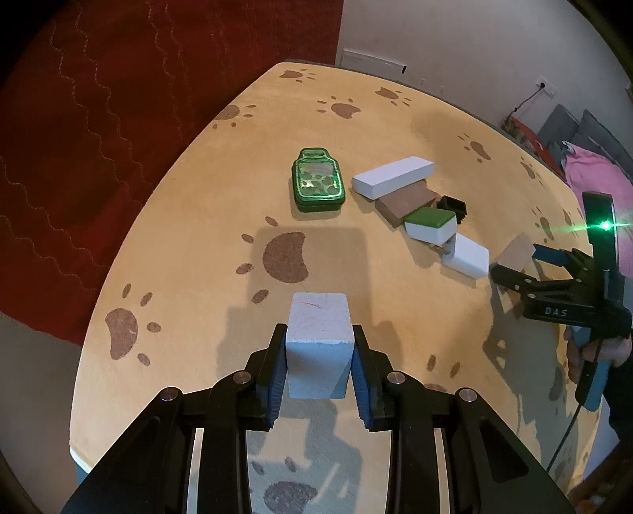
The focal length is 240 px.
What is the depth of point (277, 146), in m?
0.237
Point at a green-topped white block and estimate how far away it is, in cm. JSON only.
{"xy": [431, 225], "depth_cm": 17.6}
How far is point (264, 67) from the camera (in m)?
0.330
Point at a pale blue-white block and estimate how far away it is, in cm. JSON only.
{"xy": [319, 344], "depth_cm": 9.7}
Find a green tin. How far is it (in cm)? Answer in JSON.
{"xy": [317, 184], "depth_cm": 19.6}
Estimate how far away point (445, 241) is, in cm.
18.0
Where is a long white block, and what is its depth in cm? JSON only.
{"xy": [392, 176], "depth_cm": 20.3}
